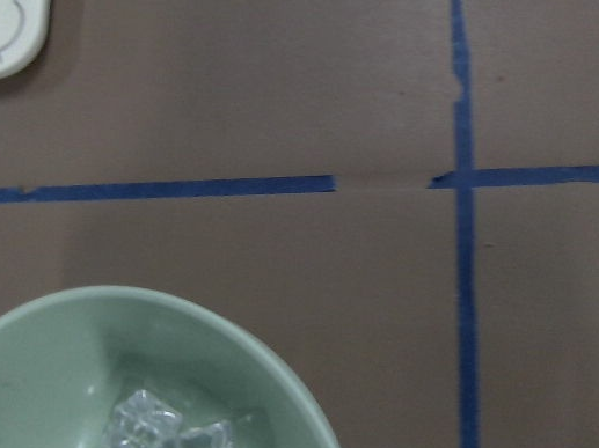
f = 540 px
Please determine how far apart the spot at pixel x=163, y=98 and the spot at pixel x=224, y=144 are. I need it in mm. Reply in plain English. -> The direct distance between the spot at pixel x=163, y=98 and the spot at pixel x=224, y=144 works out to 49 mm.
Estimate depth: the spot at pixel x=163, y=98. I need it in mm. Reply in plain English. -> The camera is separated from the spot at pixel x=163, y=98 by 333 mm.
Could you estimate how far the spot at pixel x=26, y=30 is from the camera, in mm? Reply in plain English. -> From the lens, the spot at pixel x=26, y=30 is about 351 mm away.
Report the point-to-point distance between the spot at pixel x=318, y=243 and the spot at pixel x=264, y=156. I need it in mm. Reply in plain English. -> The straight-line distance between the spot at pixel x=318, y=243 and the spot at pixel x=264, y=156 is 61 mm.
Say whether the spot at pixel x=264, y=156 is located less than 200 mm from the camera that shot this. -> No.
